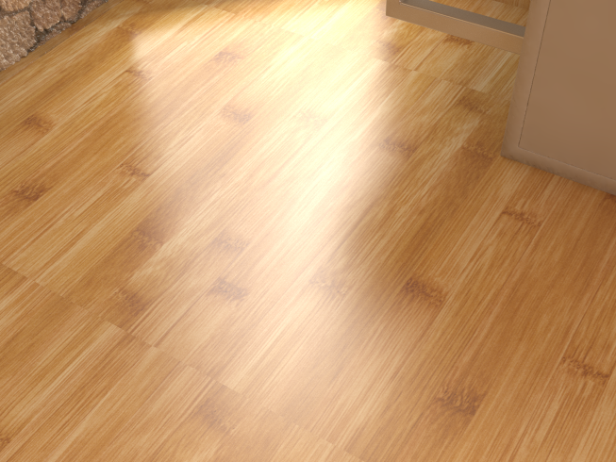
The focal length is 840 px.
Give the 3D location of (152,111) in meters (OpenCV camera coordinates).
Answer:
(-0.31, -0.23, 1.64)

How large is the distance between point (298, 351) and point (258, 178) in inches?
15.5

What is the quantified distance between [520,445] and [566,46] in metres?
0.62

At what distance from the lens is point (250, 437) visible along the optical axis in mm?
1114

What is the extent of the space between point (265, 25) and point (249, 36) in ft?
0.17

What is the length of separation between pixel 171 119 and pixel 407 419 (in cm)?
79

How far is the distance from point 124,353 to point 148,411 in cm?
11

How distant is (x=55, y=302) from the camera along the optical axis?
129 cm

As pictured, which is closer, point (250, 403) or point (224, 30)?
point (250, 403)

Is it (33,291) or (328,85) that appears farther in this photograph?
(328,85)

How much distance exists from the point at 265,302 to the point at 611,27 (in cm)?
66

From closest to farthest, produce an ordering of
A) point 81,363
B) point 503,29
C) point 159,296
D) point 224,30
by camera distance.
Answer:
point 81,363, point 159,296, point 503,29, point 224,30

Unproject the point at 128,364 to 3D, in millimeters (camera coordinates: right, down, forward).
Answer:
(-262, 195, 1203)

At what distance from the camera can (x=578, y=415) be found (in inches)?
44.8

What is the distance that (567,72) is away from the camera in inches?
53.4

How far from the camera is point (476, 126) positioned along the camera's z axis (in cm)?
159

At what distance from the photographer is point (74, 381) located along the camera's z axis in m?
1.18

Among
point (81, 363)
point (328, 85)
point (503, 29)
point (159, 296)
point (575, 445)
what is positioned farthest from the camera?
point (328, 85)

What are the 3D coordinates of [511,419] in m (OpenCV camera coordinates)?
(0.27, 0.25, 1.13)

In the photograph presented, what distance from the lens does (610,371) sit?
119 cm

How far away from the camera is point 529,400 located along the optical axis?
1.16 m

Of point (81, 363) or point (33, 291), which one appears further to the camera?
point (33, 291)

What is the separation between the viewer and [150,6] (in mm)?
1934
